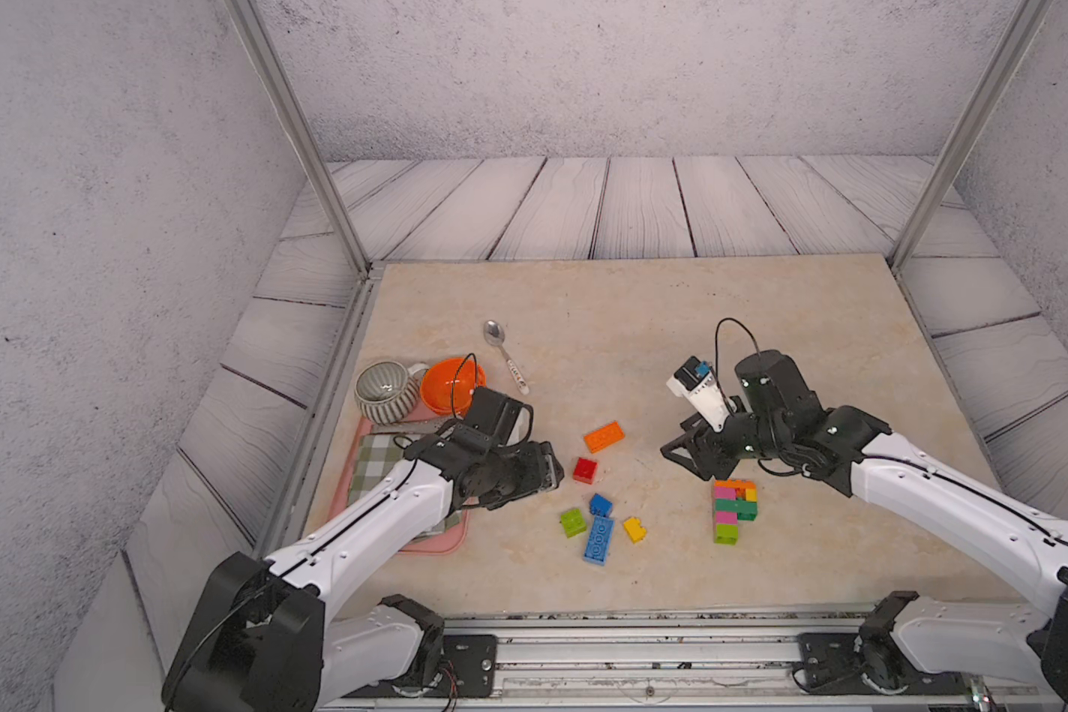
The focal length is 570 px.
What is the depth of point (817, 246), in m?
1.26
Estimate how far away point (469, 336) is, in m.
1.11
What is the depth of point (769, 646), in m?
0.77
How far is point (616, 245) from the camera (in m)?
1.25
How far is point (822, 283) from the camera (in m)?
1.21
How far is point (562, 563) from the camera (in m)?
0.84
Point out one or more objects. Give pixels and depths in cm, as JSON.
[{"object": "orange long lego brick", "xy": [611, 434], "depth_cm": 96.8}, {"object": "lime lego brick", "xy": [574, 522], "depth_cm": 85.9}, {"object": "long blue lego brick", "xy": [601, 532], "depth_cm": 84.7}, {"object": "yellow lego brick", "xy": [636, 533], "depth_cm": 85.6}, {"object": "metal spoon", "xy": [493, 330], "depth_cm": 109.5}, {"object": "red lego brick", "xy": [585, 470], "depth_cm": 91.3}]
